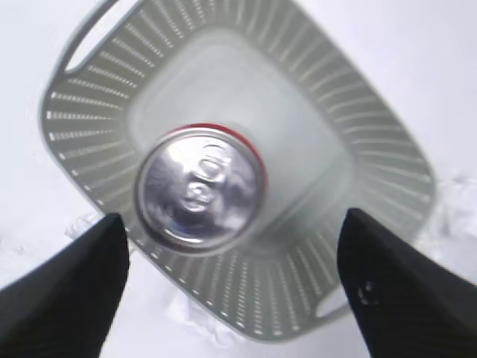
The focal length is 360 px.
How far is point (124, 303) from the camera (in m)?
0.31
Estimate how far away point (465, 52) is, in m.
0.27
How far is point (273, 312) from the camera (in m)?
0.22
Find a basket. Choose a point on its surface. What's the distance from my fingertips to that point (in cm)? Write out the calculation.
Where the fingertips would meet: pixel (236, 242), depth ~ 12.1 cm
Basket: pixel (372, 141), depth ~ 24.0 cm
Ahead = object depth - fingertip depth = 24.0 - 12.1 = 11.9 cm
Right of the fingertips ~ 8.8 cm
Down from the fingertips ~ -4.1 cm
Distance = sqrt(ahead**2 + right**2 + down**2) = sqrt(11.9**2 + 8.8**2 + (-4.1)**2) = 15.4 cm
